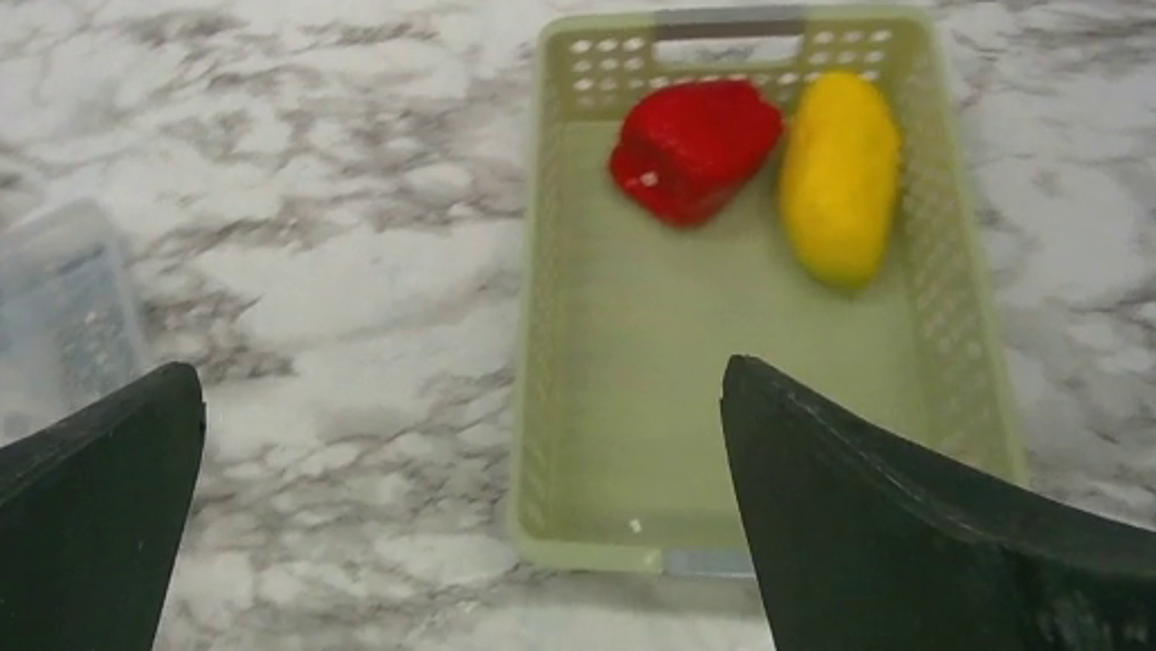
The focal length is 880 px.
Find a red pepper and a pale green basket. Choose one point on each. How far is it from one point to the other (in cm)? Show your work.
Red pepper: pixel (696, 140), depth ≈ 46.5 cm
Pale green basket: pixel (640, 308), depth ≈ 49.2 cm
Offset in the image plane ≈ 9.4 cm
Depth offset = 49.2 - 46.5 = 2.7 cm
Straight-line distance = √(offset in the image plane² + depth offset²) = √(9.4² + 2.7²) = 9.8 cm
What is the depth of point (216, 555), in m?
0.463
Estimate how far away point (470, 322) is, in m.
0.505
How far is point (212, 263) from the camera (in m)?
0.547
